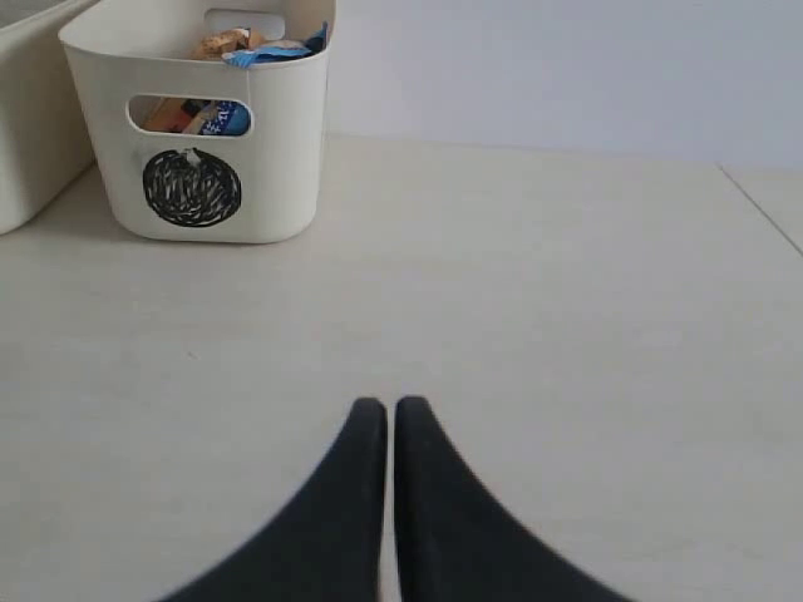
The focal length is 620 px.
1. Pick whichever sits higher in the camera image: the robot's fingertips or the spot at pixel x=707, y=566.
The robot's fingertips are higher in the camera image.
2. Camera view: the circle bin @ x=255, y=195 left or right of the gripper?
Left!
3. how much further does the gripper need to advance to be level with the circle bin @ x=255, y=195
0.336 m ahead.
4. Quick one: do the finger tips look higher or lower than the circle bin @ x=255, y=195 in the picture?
In the picture, the finger tips appear lower than the circle bin @ x=255, y=195.
